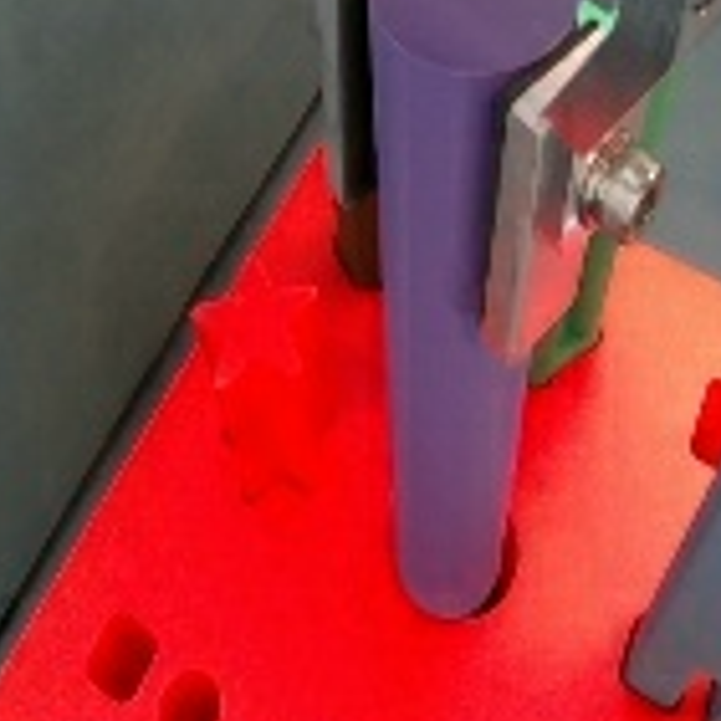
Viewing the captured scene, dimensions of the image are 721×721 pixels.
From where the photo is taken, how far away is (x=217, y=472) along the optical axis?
0.264m

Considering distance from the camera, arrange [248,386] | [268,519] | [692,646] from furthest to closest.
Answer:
[268,519] > [248,386] > [692,646]

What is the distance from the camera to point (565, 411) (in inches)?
10.41

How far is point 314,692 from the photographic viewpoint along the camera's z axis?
0.757ft

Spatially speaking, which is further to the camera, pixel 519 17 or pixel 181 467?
pixel 181 467

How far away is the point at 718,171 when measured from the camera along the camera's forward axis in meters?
0.370

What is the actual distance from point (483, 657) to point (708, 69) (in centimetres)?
28.0

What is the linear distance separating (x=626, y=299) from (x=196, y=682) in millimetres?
174

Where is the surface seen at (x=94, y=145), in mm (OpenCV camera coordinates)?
(-106, -64, 327)

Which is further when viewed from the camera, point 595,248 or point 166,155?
point 166,155

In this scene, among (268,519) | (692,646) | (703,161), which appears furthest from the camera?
(703,161)

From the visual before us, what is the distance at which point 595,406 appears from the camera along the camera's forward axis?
265mm

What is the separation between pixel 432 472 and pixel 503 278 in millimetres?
69

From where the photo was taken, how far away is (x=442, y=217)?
13.3 cm

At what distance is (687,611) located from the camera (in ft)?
0.605

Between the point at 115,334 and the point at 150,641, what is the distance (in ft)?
0.365

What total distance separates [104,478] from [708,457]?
0.749ft

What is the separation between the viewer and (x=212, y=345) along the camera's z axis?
8.92 inches

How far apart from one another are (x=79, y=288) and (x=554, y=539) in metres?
0.197

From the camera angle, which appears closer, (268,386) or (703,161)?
(268,386)

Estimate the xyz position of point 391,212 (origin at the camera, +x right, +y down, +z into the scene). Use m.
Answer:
(0.006, -0.020, 0.142)

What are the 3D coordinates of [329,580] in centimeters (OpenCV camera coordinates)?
(-0.9, 5.1, 24.5)

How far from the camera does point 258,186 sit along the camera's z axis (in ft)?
1.226
